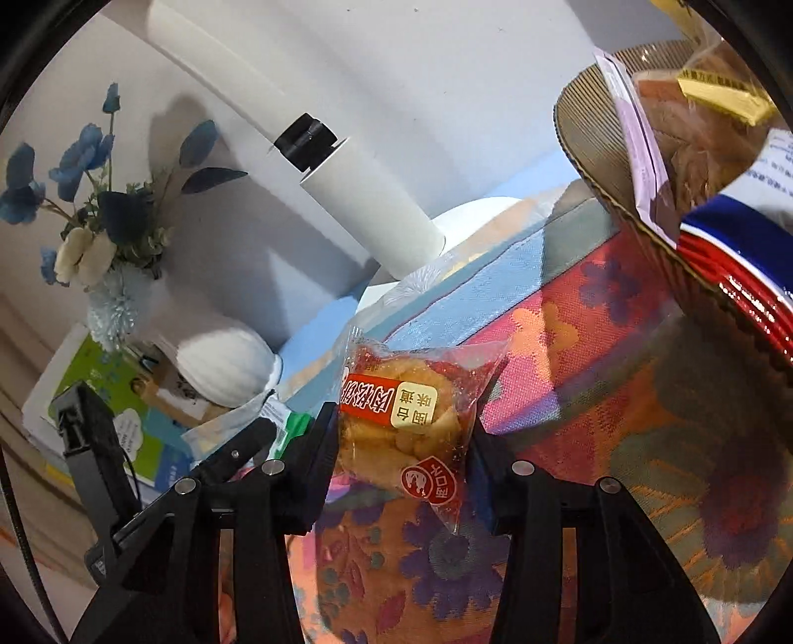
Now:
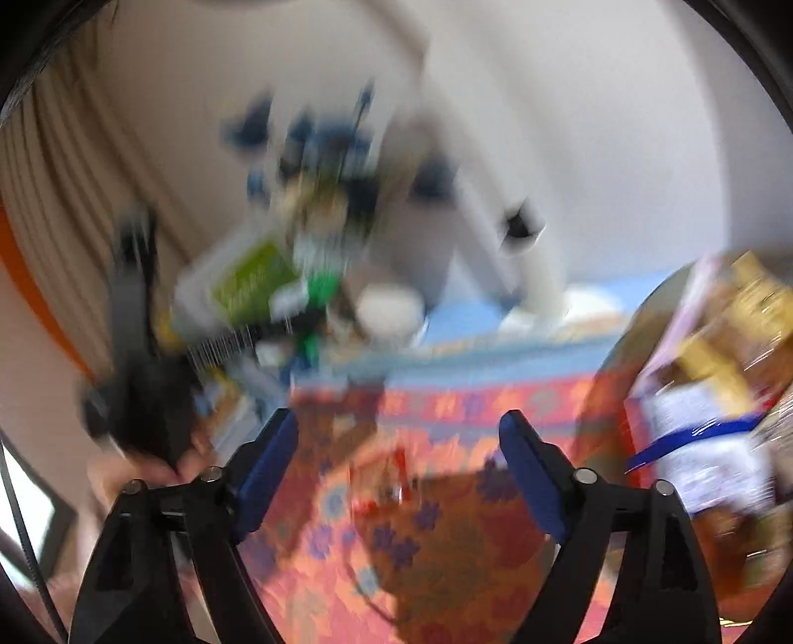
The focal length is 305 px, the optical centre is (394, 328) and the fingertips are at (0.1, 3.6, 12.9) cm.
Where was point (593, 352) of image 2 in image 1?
[520, 262]
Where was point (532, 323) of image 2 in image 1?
[399, 283]
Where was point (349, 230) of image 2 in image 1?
[128, 273]
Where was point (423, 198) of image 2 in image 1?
[198, 182]
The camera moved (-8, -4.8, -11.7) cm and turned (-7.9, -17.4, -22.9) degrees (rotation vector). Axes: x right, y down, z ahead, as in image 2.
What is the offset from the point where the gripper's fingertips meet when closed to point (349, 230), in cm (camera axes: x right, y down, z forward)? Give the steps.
In image 1: (128, 273)
Lens distortion: too large to triangulate
Estimated depth: about 32.8 cm
Right of the camera: about -5.1 cm
Down from the camera: about -11.1 cm
From the fingertips = (right, down, depth) - fingertips = (-5.1, -11.1, 32.8) - (0.1, 3.6, 12.9) = (-5.2, -14.7, 19.9) cm
Between the fingers? no
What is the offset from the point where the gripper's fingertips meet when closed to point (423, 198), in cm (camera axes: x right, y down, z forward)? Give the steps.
In image 1: (198, 182)
Lens distortion: too large to triangulate
Estimated depth: about 31.5 cm
Right of the camera: about 3.2 cm
Down from the camera: about -14.4 cm
From the fingertips = (right, down, depth) - fingertips = (3.2, -14.4, 31.5) - (0.1, 3.6, 12.9) = (3.1, -18.0, 18.6) cm
Between the fingers? no
